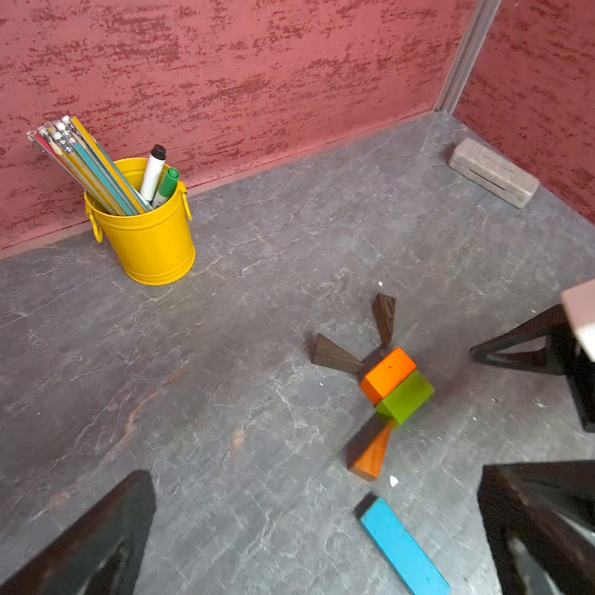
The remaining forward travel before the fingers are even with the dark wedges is twenty-six centimetres.
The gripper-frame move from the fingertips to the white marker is nineteen centimetres left, three centimetres up and thirty-four centimetres forward.
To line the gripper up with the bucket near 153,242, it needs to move nineteen centimetres left.
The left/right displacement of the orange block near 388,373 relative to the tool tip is eight centimetres right.
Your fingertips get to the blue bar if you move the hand eight centimetres right, twenty-five centimetres down and twelve centimetres forward.
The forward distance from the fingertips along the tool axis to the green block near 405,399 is twenty-two centimetres.
